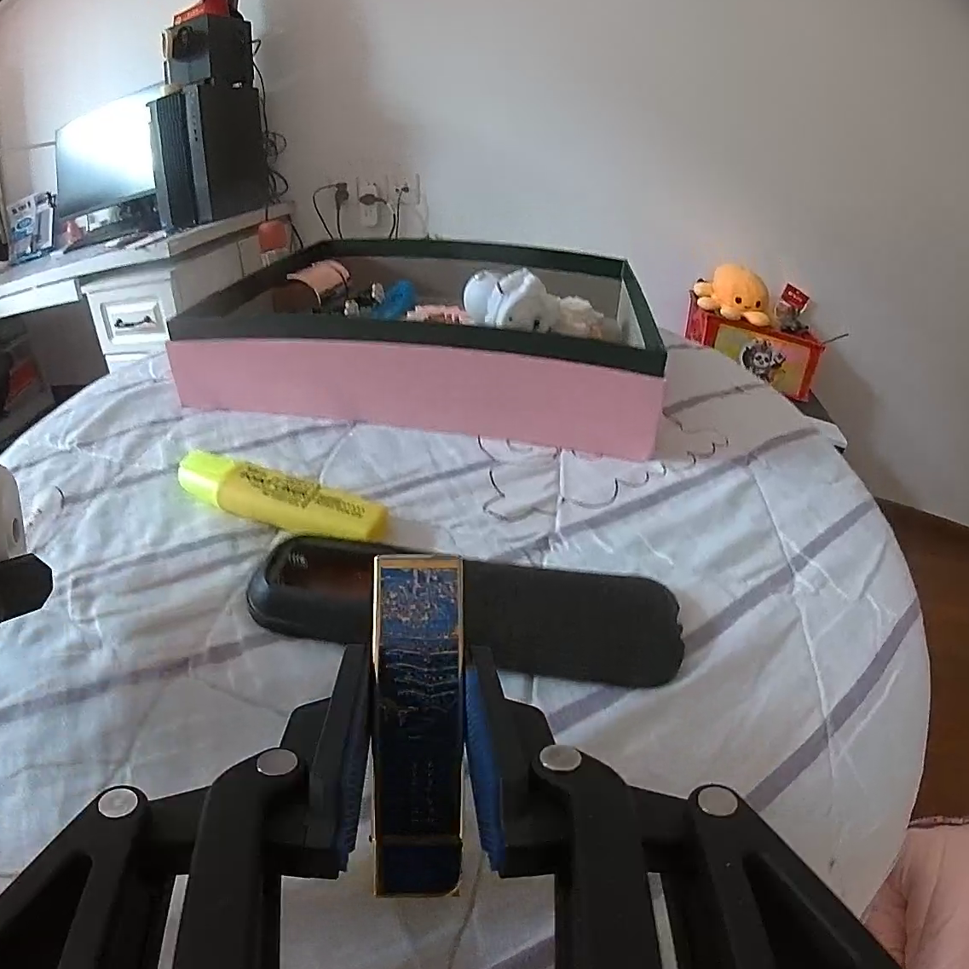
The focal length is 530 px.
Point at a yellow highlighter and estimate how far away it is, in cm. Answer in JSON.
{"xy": [288, 493], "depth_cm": 20.7}
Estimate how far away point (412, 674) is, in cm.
10.2
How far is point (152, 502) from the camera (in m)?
0.224
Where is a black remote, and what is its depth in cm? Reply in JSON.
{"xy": [510, 621], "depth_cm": 15.7}
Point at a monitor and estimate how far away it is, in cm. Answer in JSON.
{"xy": [109, 161], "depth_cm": 107.2}
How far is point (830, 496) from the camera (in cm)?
21.3
